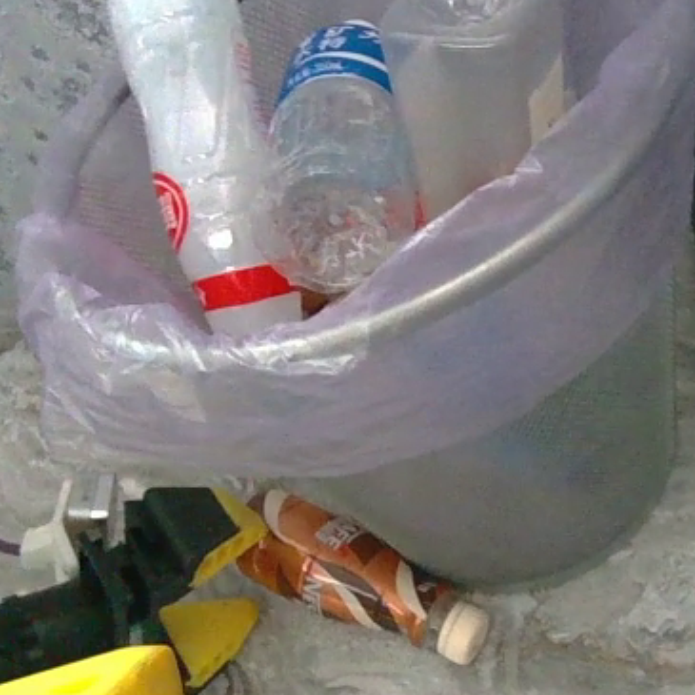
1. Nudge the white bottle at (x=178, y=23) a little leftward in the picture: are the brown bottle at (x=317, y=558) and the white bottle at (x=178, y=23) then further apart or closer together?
further apart
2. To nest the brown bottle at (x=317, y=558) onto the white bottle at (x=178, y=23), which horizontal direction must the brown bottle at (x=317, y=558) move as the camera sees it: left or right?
left
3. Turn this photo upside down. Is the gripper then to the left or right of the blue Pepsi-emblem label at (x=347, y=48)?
left
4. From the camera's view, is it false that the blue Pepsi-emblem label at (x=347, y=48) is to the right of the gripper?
yes
